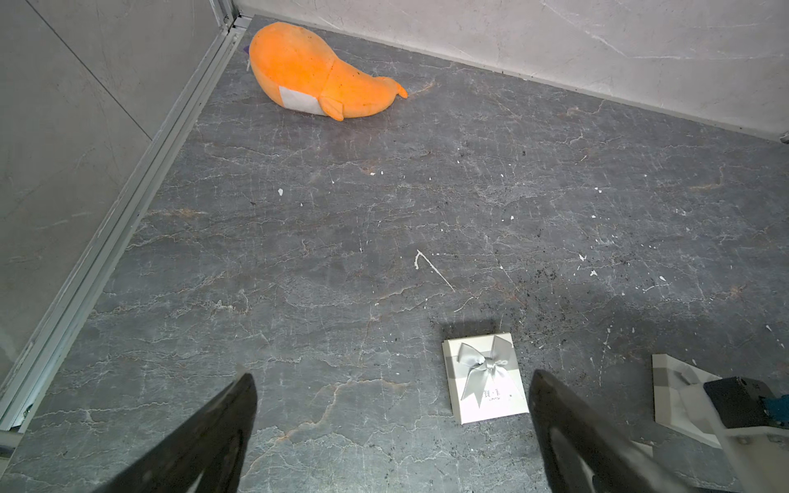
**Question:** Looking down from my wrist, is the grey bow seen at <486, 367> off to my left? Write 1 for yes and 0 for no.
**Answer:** 0

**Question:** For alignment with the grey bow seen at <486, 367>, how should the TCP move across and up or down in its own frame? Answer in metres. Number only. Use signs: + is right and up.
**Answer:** (0.098, -0.160)

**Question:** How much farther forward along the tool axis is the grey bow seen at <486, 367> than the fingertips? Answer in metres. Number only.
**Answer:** 0.139

